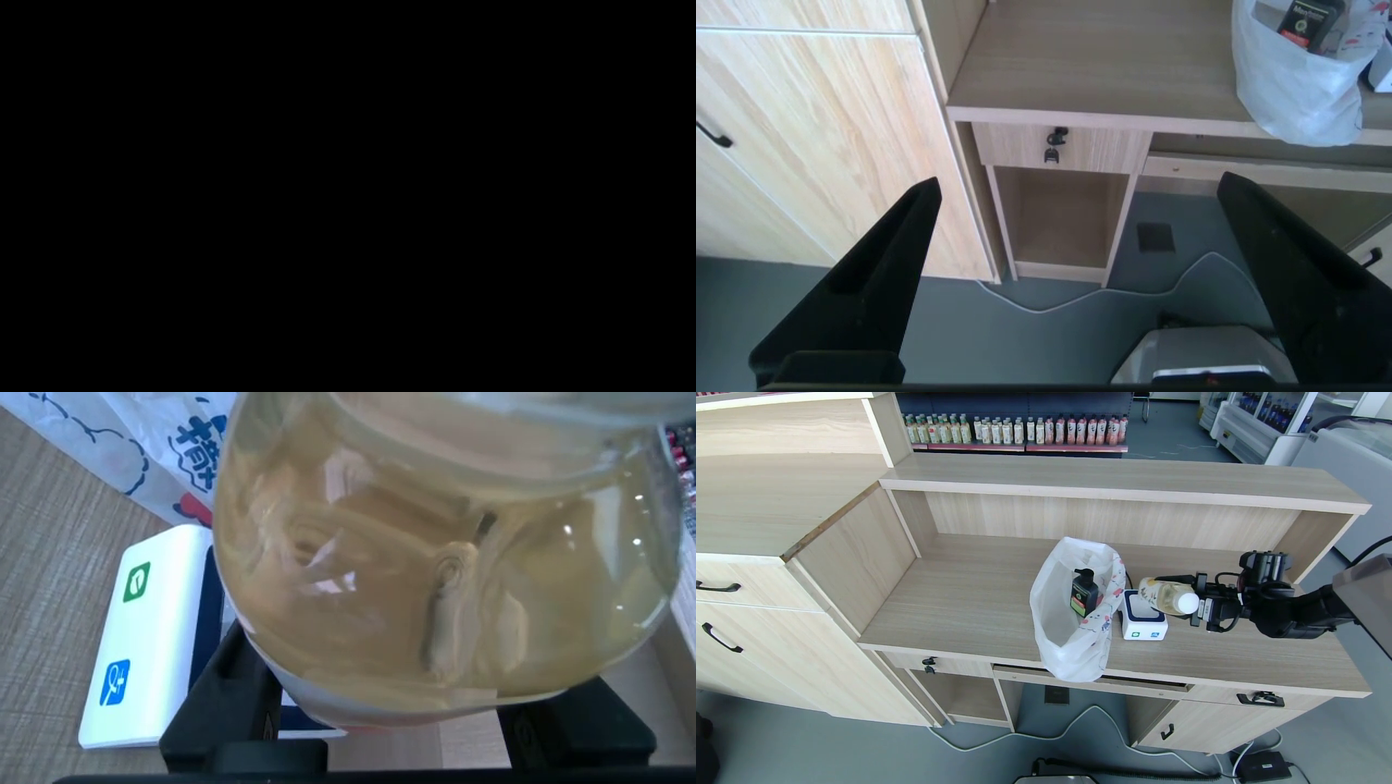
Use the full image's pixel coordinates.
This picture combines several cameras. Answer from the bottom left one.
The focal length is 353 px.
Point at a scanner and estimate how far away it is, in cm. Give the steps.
Position in the image: (147, 653)
Edge pixels: (138, 745), (193, 524)
Size in pixels = sqrt((193 - 138)**2 + (745 - 524)**2) = 228 px
Actual size ~ 9.1 cm
Distance from the camera = focal length * actual size / size in pixels = 353 * 9.1 / 228 = 14.1 cm
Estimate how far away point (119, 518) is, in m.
0.18
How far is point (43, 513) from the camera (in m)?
0.16
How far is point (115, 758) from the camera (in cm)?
15.2
